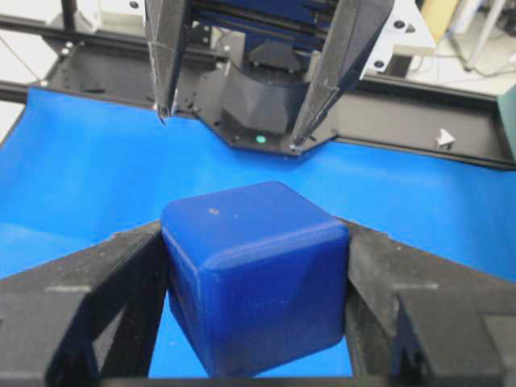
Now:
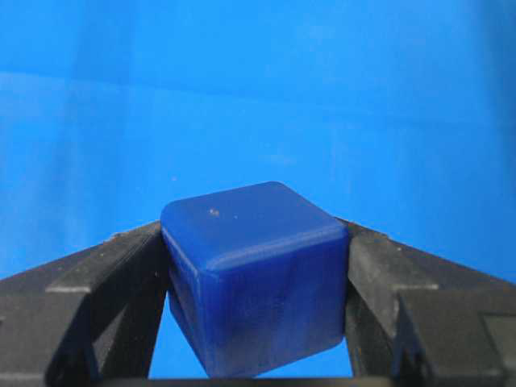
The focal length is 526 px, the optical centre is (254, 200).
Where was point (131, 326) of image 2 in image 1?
on the gripper
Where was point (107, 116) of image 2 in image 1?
hidden
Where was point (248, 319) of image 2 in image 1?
moved
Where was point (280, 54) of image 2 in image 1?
hidden
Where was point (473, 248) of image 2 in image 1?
out of view
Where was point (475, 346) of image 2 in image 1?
on the gripper
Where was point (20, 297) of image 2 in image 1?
on the gripper
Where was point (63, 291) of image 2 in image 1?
on the gripper
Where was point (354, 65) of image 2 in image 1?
hidden
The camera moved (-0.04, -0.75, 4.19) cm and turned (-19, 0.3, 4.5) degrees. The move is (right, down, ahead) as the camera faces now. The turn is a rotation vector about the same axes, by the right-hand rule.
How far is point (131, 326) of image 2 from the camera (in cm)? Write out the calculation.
Match in image 1: it moves with the camera, so can't triangulate
Depth ≈ 12.5 cm
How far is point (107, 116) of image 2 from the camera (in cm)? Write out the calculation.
Match in image 1: hidden, so can't triangulate
Depth ≈ 48.2 cm
